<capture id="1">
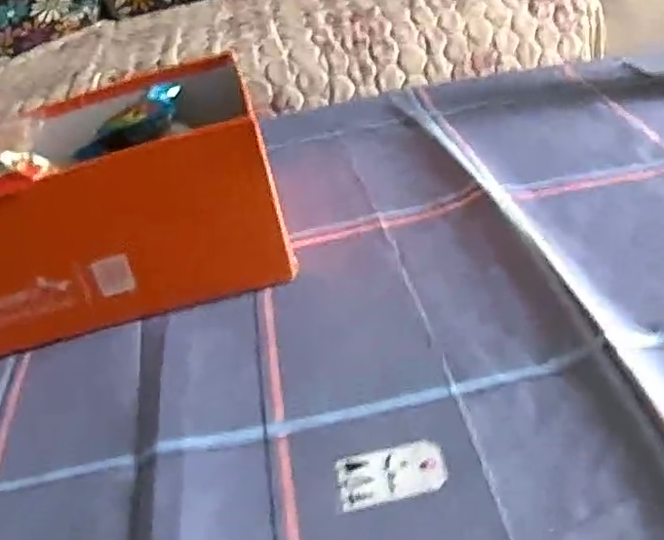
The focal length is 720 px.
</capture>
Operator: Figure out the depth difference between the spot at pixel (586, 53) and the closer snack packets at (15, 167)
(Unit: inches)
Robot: 26.5 inches
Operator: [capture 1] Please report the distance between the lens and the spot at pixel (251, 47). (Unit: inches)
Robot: 39.4 inches
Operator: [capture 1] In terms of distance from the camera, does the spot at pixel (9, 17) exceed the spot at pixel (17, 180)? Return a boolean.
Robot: true
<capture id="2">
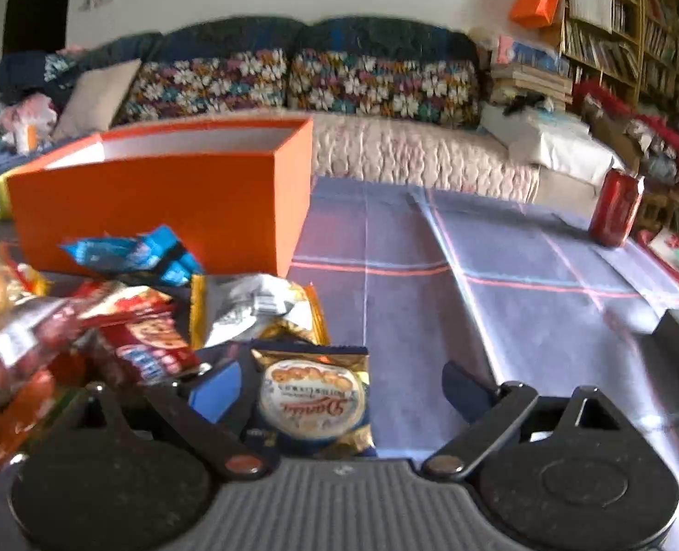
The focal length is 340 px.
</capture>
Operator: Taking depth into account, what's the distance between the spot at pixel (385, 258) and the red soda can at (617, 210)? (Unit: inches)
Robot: 14.1 inches
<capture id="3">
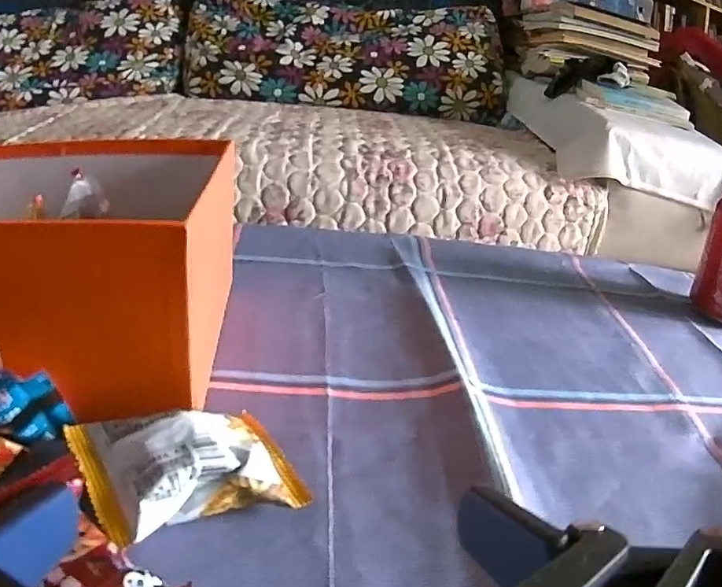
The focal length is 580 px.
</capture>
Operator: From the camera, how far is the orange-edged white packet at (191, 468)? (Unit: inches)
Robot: 7.9 inches
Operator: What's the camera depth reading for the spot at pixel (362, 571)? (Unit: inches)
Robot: 7.8 inches
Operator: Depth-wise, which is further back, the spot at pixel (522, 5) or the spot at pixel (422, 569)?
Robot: the spot at pixel (522, 5)
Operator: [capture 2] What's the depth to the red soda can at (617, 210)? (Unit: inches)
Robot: 14.0 inches
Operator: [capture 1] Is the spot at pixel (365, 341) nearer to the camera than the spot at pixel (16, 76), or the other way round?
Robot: the spot at pixel (365, 341)
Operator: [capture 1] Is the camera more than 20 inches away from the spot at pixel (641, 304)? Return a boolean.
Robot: false
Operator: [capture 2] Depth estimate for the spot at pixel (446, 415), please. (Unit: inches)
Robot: 6.5 inches
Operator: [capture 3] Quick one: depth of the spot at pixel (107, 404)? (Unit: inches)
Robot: 9.4 inches
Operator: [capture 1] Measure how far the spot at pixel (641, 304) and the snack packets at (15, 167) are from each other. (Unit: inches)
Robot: 13.4 inches
